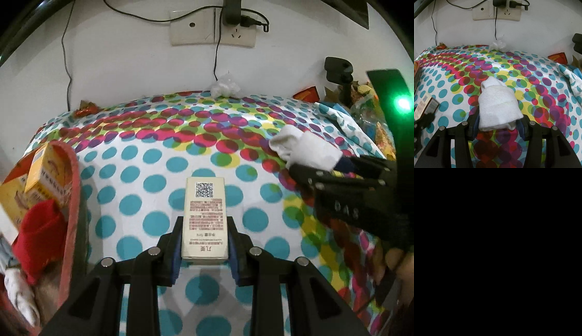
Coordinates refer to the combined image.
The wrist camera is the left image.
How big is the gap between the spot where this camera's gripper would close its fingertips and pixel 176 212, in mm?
26

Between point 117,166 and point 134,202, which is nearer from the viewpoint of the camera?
point 134,202

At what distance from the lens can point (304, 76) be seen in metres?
0.281

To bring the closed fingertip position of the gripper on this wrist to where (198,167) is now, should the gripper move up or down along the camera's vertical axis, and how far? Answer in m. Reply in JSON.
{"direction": "up", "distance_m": 0.047}

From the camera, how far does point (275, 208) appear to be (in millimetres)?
138

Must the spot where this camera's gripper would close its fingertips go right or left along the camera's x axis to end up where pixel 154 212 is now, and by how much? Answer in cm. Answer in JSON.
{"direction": "left", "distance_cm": 4.4}

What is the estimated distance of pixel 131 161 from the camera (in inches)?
6.98

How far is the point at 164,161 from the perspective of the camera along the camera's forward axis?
17.7 cm

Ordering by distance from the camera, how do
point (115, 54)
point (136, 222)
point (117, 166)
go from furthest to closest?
point (115, 54)
point (117, 166)
point (136, 222)

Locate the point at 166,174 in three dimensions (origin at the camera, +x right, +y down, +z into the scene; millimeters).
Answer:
(-39, -4, 165)

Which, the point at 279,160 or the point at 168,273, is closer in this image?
the point at 168,273

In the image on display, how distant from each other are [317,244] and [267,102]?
0.295 metres

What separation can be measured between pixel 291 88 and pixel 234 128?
10.02 inches

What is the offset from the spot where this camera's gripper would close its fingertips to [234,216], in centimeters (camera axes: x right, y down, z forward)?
(2.7, -0.1, 0.3)

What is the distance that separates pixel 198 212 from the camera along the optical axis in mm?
103

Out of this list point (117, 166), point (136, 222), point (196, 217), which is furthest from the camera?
point (117, 166)

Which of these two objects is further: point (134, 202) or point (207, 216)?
point (134, 202)

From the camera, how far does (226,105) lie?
27.0 centimetres

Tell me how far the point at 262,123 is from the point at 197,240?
214mm

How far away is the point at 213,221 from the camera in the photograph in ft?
0.328

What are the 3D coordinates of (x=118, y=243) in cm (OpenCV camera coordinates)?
(-7.5, 5.6, 11.5)

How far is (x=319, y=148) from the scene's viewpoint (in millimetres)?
132

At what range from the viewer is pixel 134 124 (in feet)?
0.768

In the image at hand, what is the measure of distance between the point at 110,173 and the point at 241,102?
259mm

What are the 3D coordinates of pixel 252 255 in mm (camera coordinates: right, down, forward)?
(24, 39, 72)

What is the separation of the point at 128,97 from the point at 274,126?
31.2 cm

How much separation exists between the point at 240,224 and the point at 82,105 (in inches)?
16.39
